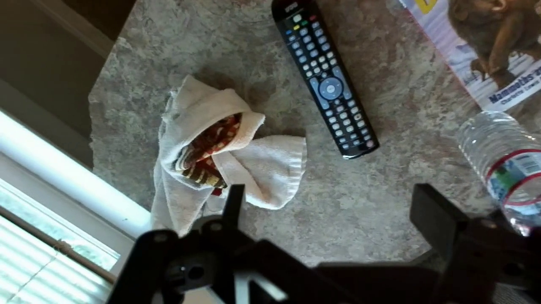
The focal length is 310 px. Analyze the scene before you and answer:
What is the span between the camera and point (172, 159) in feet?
1.226

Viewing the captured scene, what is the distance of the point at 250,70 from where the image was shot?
0.386 m

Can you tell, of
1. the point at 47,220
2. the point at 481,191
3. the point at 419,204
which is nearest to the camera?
the point at 419,204

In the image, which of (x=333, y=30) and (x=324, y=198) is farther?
(x=324, y=198)

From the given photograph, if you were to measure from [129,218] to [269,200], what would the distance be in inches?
12.34

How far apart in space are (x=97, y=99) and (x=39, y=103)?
0.281 m

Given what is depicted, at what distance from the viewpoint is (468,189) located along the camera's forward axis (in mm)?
411

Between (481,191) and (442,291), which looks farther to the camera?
(481,191)

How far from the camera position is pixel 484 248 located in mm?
94

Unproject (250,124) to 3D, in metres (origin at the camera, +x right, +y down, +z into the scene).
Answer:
(-0.025, -0.035, 0.355)

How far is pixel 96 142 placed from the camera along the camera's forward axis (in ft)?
1.541

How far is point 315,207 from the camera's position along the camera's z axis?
0.466m

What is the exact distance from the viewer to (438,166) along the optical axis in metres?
0.403

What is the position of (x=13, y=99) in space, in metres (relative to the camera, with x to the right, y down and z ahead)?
(-0.483, -0.104, 0.579)

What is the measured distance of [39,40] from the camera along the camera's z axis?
0.736 m

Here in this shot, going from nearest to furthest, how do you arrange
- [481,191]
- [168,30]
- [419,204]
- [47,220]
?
[419,204] → [168,30] → [481,191] → [47,220]

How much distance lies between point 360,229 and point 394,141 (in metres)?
0.151

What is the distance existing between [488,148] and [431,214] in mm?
227

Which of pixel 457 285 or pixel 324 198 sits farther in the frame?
pixel 324 198

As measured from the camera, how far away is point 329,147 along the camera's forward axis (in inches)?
16.45

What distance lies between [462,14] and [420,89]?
8.3cm

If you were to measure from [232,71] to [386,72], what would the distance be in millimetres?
186

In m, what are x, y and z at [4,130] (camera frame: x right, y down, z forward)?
(-0.462, -0.041, 0.534)
